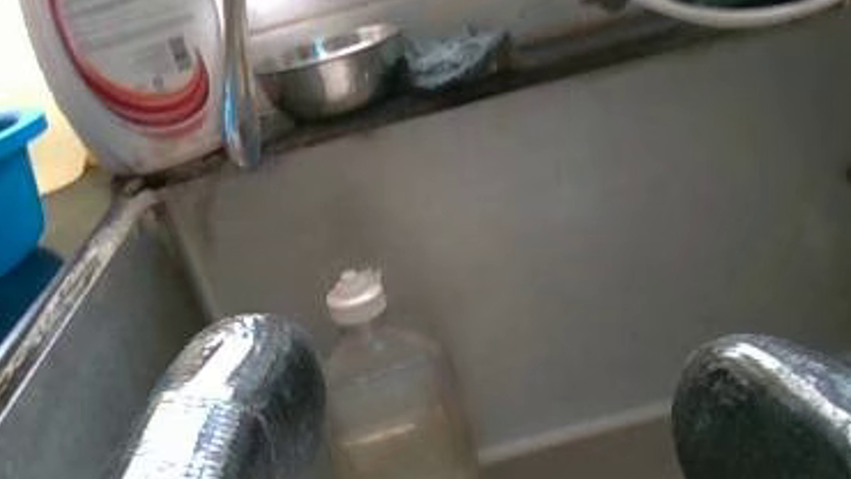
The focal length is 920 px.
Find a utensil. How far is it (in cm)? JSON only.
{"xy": [327, 77], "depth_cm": 48.5}
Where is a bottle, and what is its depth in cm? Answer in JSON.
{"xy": [403, 452], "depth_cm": 50.3}
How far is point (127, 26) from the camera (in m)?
0.464
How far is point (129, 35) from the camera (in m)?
0.466
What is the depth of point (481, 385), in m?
0.576
